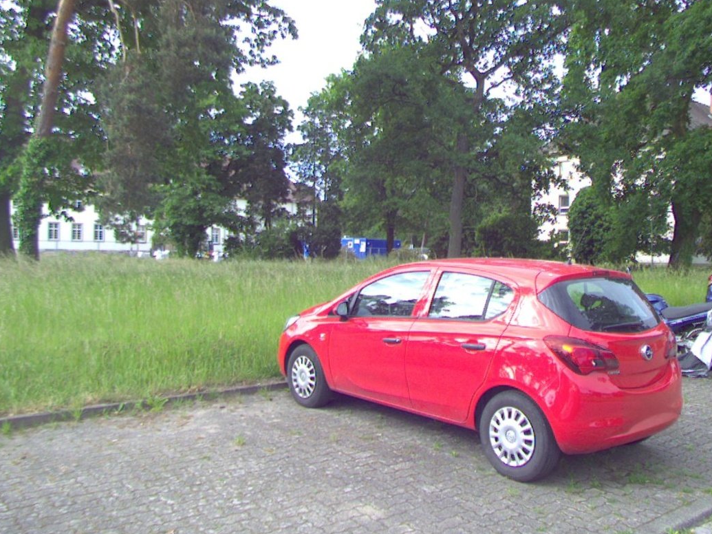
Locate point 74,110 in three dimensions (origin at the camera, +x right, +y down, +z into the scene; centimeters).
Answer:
(-1032, -553, 2506)

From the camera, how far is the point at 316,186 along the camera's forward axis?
5373 cm

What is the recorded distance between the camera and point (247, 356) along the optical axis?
24.8ft

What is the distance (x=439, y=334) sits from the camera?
5335mm

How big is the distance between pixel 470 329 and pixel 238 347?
335cm

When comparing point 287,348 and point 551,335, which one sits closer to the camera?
point 551,335

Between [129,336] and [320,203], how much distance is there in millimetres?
43761

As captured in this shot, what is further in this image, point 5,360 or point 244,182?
point 244,182

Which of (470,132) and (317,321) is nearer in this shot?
(317,321)

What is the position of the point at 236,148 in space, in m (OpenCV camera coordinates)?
(-8.94, -8.54, 51.18)

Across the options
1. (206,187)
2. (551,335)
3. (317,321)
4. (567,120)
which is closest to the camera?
(551,335)

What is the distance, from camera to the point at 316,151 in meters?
52.8

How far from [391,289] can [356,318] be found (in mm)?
452

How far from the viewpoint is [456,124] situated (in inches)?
1000

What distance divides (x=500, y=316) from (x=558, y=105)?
24570mm

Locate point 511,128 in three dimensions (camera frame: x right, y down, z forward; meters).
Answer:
(6.01, -5.15, 26.17)

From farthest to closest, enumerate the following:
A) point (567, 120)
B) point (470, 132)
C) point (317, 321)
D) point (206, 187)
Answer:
point (206, 187) → point (470, 132) → point (567, 120) → point (317, 321)

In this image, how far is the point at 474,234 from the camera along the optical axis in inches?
1572

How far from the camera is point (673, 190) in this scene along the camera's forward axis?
30526 millimetres

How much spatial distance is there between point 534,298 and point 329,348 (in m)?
2.21

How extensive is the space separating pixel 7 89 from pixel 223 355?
22295mm

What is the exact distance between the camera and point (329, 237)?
170 ft

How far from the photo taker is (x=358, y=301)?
246 inches
